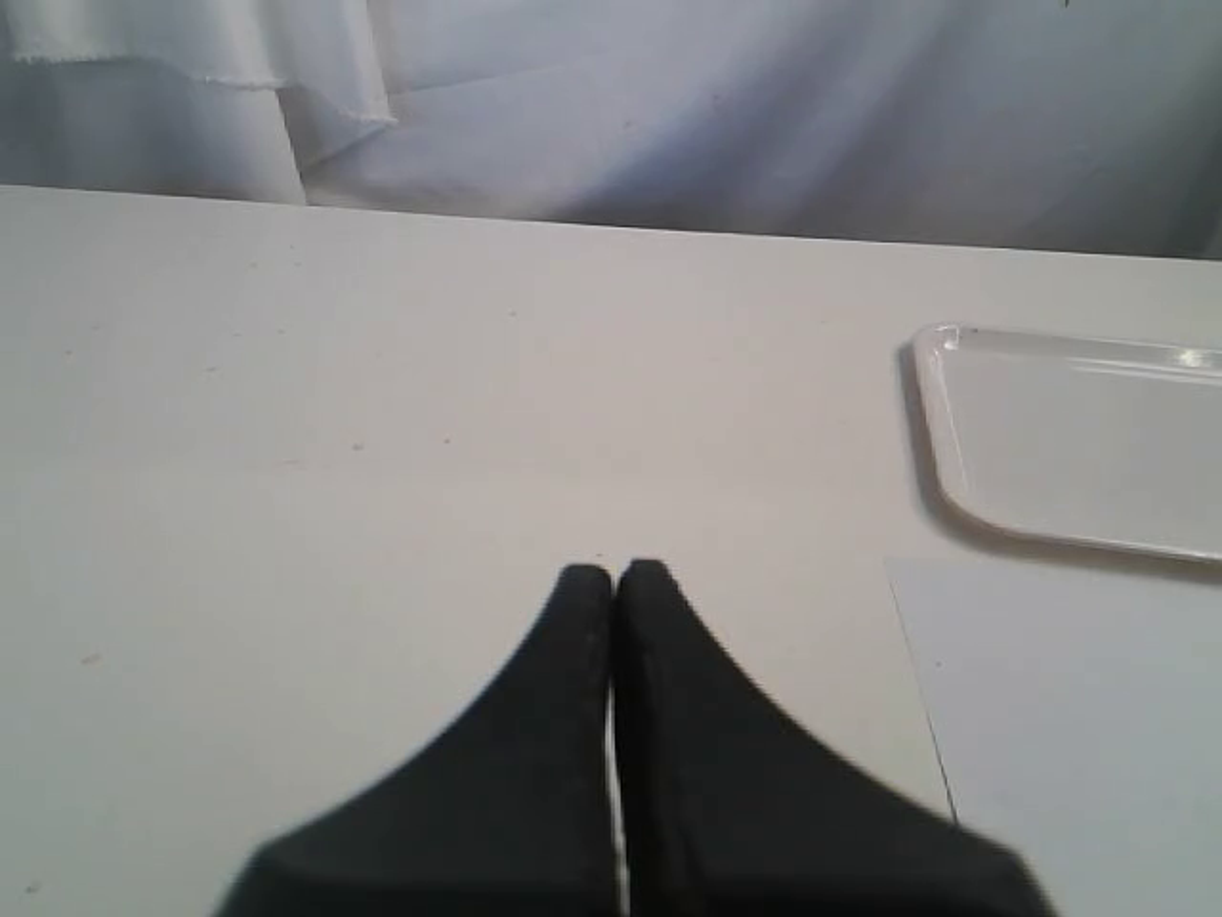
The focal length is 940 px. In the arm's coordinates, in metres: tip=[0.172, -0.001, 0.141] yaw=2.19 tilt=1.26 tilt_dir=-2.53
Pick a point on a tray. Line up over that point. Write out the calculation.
Tray: at (936, 430)
Spot straight below the gripper: below the image
Error right in the image ~ 0.170 m
Error up in the image ~ 0.294 m
Image right, in the arm's axes = (cos(yaw), sin(yaw)) = (cos(2.19), sin(2.19)) = (-0.580, 0.814)
Image up, in the arm's axes = (-sin(yaw), cos(yaw)) = (-0.814, -0.580)
Move = error right * image right + error up * image up = 0.170 * (-0.580, 0.814) + 0.294 * (-0.814, -0.580) = (-0.338, -0.032) m
Goal = tip + move = (0.172, -0.001) + (-0.338, -0.032) = (-0.166, -0.033) m
Length of the move = sqrt((-0.338)**2 + (-0.032)**2) = 0.340 m
Lined up before moving (within 0.02 m)? 0.340 >= 0.02, so no
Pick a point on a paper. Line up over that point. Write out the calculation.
Paper: at (1077, 726)
Spot straight below the gripper: below the image
Error right in the image ~ 0.167 m
Error up in the image ~ 0.118 m
Image right, in the arm's axes = (cos(yaw), sin(yaw)) = (cos(2.19), sin(2.19)) = (-0.580, 0.814)
Image up, in the arm's axes = (-sin(yaw), cos(yaw)) = (-0.814, -0.580)
Move = error right * image right + error up * image up = 0.167 * (-0.580, 0.814) + 0.118 * (-0.814, -0.580) = (-0.193, 0.067) m
Goal = tip + move = (0.172, -0.001) + (-0.193, 0.067) = (-0.021, 0.066) m
Length of the move = sqrt((-0.193)**2 + 0.067**2) = 0.204 m
Lined up before moving (within 0.02 m)? 0.204 >= 0.02, so no
